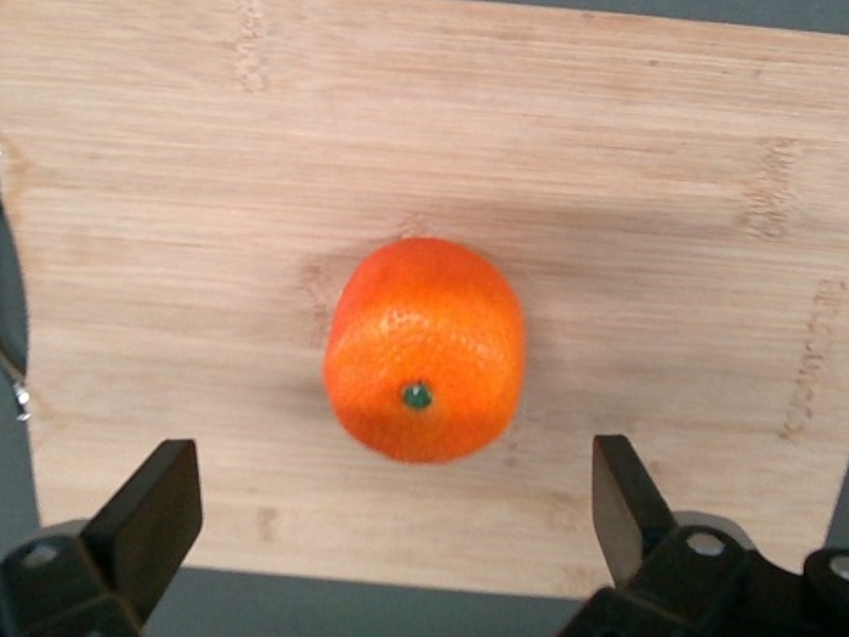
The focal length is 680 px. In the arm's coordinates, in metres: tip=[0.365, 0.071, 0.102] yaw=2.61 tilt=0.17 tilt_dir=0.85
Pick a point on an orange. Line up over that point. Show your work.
Orange: at (426, 344)
Spot straight below the gripper: (409, 402)
Offset right in the image ≈ 0.005 m
Offset up in the image ≈ 0.019 m
Image right, in the arm's axes = (cos(yaw), sin(yaw)) = (cos(2.61), sin(2.61)) = (-0.862, 0.507)
Image up, in the arm's axes = (-sin(yaw), cos(yaw)) = (-0.507, -0.862)
Move = offset right × image right + offset up × image up = 0.005 × (-0.862, 0.507) + 0.019 × (-0.507, -0.862) = (-0.014, -0.014) m
Goal = tip + move = (0.365, 0.071) + (-0.014, -0.014) = (0.351, 0.057) m
Distance to move = √((-0.014)² + (-0.014)²) = 0.01980 m
Lined up already (within 0.02 m)? 0.01980 < 0.02, so yes
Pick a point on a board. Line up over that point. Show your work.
Board: at (692, 196)
Spot straight below the gripper: (409, 402)
Offset right in the image ≈ 0.096 m
Offset up in the image ≈ 0.050 m
Image right, in the arm's axes = (cos(yaw), sin(yaw)) = (cos(2.61), sin(2.61)) = (-0.862, 0.507)
Image up, in the arm's axes = (-sin(yaw), cos(yaw)) = (-0.507, -0.862)
Move = offset right × image right + offset up × image up = 0.096 × (-0.862, 0.507) + 0.050 × (-0.507, -0.862) = (-0.108, 0.006) m
Goal = tip + move = (0.365, 0.071) + (-0.108, 0.006) = (0.257, 0.077) m
Distance to move = √((-0.108)² + 0.006²) = 0.108 m
Lined up already (within 0.02 m)? 0.108 ≥ 0.02, so no
